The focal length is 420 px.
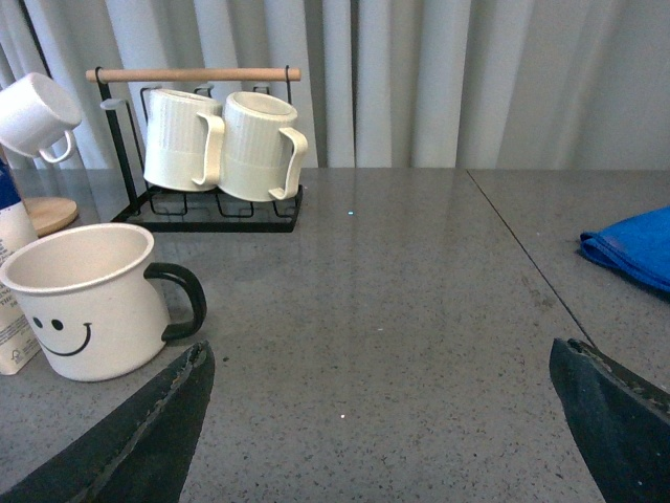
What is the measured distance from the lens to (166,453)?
0.253 ft

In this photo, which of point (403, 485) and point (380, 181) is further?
point (380, 181)

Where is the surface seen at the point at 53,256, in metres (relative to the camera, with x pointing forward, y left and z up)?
(0.312, 0.213, 0.000)

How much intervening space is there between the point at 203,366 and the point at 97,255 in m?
0.290

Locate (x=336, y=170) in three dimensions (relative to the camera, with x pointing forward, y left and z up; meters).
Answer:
(0.716, -0.002, 0.148)

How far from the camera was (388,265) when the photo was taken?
1.437 ft

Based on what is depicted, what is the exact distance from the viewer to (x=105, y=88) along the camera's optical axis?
48.8 cm

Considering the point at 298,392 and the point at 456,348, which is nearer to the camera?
the point at 298,392

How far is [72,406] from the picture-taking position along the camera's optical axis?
284 mm

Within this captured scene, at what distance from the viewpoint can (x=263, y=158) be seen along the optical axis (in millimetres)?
437

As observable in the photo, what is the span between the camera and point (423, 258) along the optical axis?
0.450m

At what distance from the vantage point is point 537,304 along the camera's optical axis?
1.235 feet

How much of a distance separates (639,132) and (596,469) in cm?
81.8

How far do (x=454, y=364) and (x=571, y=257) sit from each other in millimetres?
229

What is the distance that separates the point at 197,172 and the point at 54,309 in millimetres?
235

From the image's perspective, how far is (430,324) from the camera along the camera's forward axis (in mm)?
353

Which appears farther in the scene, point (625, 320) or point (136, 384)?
point (625, 320)
